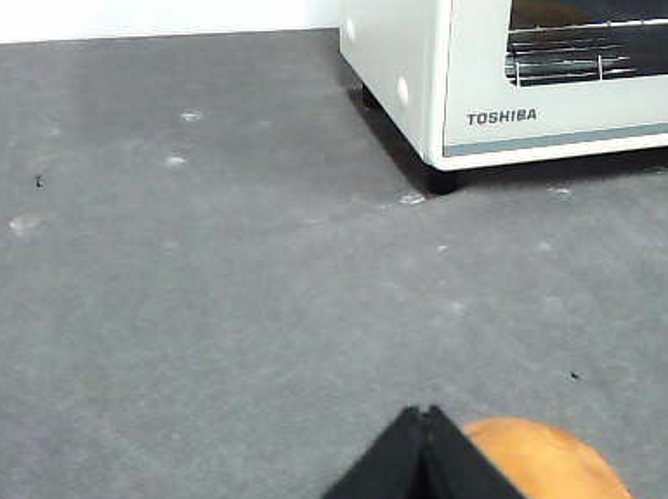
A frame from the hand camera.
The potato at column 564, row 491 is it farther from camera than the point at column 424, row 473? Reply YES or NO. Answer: YES
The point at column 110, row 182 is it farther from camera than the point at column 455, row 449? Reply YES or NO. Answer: YES
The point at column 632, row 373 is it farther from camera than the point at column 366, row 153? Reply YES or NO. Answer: NO
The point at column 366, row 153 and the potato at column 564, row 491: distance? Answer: 13.8 inches
